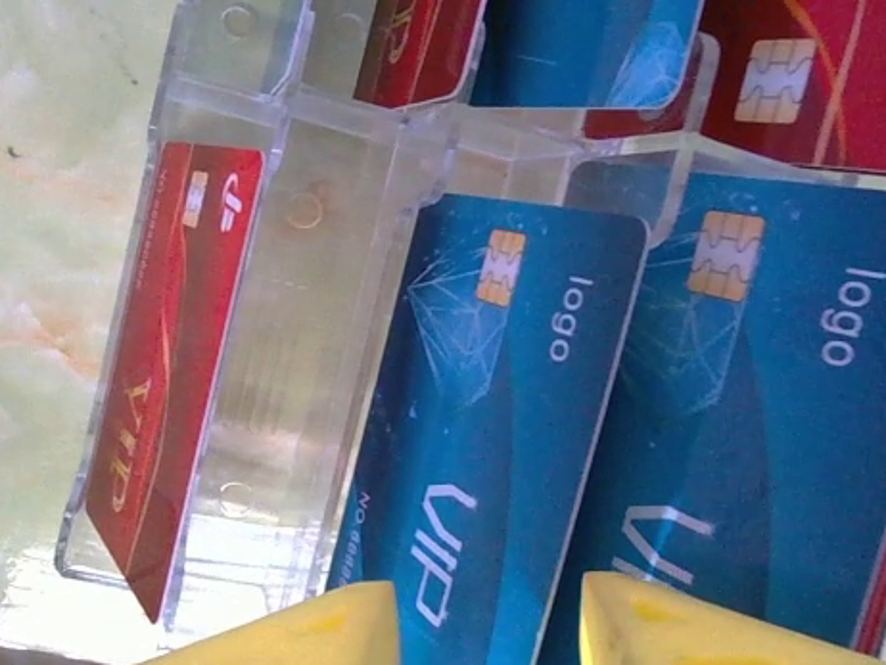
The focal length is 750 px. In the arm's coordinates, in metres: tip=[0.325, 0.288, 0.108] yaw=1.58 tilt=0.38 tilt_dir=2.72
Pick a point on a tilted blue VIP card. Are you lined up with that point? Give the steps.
Tilted blue VIP card: pixel (499, 414)
Spot straight below the gripper: (475, 575)
Gap right in the picture ≈ 0.005 m
Gap up in the picture ≈ 0.022 m
Picture right, in the arm's axes = (cos(yaw), sin(yaw)) = (cos(1.58), sin(1.58)) = (-0.009, 1.000)
Picture up, in the arm's axes = (-sin(yaw), cos(yaw)) = (-1.000, -0.009)
Move = gap right × picture right + gap up × picture up = 0.005 × (-0.009, 1.000) + 0.022 × (-1.000, -0.009) = (-0.022, 0.005) m
Target = tip + move = (0.325, 0.288) + (-0.022, 0.005) = (0.303, 0.293) m
Length of the move = √((-0.022)² + 0.005²) = 0.023 m
Lined up (within 0.02 m)? 0.023 ≥ 0.02, so no
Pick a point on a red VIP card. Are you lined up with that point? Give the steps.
Red VIP card: pixel (175, 357)
Spot straight below the gripper: (475, 575)
Gap right in the picture ≈ -0.049 m
Gap up in the picture ≈ 0.026 m
Picture right, in the arm's axes = (cos(yaw), sin(yaw)) = (cos(1.58), sin(1.58)) = (-0.009, 1.000)
Picture up, in the arm's axes = (-sin(yaw), cos(yaw)) = (-1.000, -0.009)
Move = gap right × picture right + gap up × picture up = -0.049 × (-0.009, 1.000) + 0.026 × (-1.000, -0.009) = (-0.026, -0.049) m
Target = tip + move = (0.325, 0.288) + (-0.026, -0.049) = (0.299, 0.239) m
Length of the move = √((-0.026)² + (-0.049)²) = 0.055 m
Lined up (within 0.02 m)? 0.055 ≥ 0.02, so no
